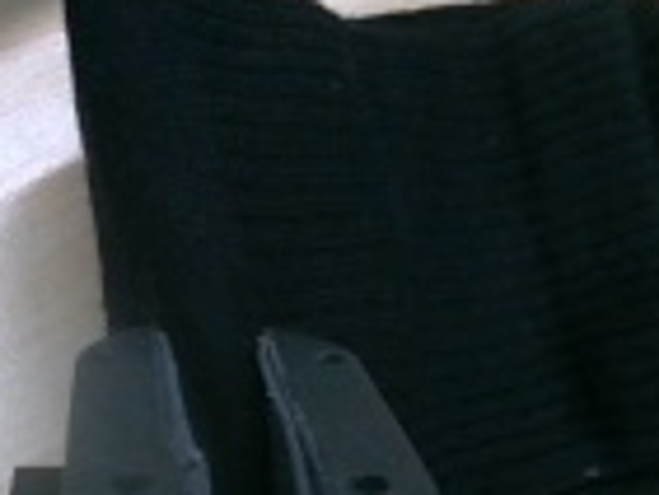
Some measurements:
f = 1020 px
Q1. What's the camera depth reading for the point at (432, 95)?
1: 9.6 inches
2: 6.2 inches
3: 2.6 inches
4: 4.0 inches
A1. 2

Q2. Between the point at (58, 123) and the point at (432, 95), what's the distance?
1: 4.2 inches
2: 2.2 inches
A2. 2

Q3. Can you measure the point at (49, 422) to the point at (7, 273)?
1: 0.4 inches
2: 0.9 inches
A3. 2

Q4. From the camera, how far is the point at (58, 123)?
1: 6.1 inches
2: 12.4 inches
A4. 1

